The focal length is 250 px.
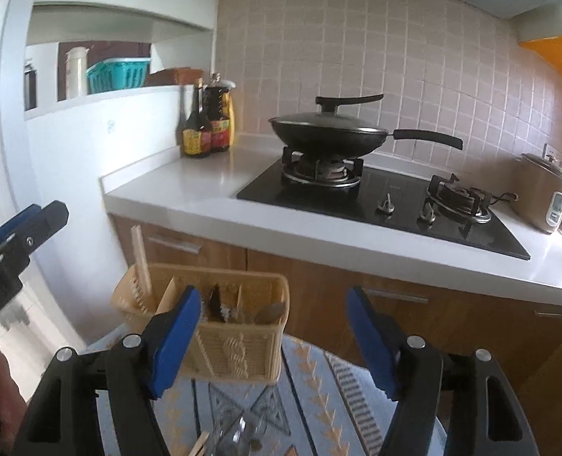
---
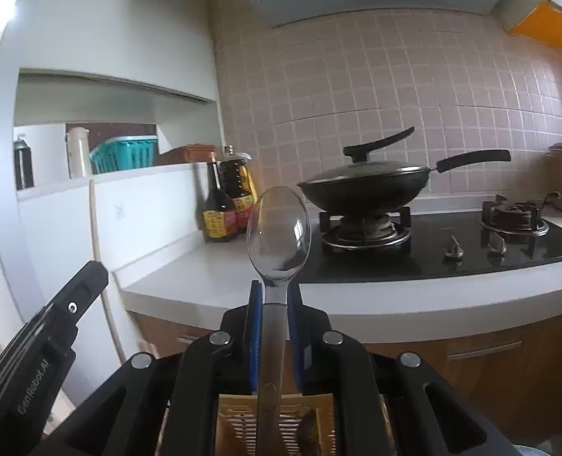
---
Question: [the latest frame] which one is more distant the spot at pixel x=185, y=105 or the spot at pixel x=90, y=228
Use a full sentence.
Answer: Of the spot at pixel x=185, y=105 and the spot at pixel x=90, y=228, the camera is farther from the spot at pixel x=185, y=105.

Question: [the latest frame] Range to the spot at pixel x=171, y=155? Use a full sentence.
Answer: The spot at pixel x=171, y=155 sits 77.7 cm from the camera.

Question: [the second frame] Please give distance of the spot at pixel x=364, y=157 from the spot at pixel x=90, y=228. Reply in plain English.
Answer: Straight-line distance, the spot at pixel x=364, y=157 to the spot at pixel x=90, y=228: 61.3 cm.

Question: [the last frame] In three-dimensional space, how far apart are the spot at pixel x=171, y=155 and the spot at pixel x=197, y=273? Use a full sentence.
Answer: The vector from the spot at pixel x=171, y=155 to the spot at pixel x=197, y=273 has a length of 47.7 cm.

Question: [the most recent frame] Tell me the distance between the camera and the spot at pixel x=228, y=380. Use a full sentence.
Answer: The spot at pixel x=228, y=380 appears at a camera distance of 6.5 cm.

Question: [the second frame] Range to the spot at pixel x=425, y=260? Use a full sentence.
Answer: The spot at pixel x=425, y=260 sits 40.1 cm from the camera.

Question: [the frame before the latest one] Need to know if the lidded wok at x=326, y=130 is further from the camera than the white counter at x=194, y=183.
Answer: No

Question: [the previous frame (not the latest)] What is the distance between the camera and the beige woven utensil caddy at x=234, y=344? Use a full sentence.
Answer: The camera depth at the beige woven utensil caddy at x=234, y=344 is 23.1 cm.

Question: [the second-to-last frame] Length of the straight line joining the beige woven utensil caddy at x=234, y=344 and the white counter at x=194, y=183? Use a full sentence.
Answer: The direct distance between the beige woven utensil caddy at x=234, y=344 and the white counter at x=194, y=183 works out to 45.4 cm.

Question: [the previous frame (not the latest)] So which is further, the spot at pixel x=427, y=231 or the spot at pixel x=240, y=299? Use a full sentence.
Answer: Comparing the spot at pixel x=427, y=231 with the spot at pixel x=240, y=299, the object at greater depth is the spot at pixel x=427, y=231.

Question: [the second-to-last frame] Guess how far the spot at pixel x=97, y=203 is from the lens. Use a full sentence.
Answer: The spot at pixel x=97, y=203 has a depth from the camera of 51.0 cm.

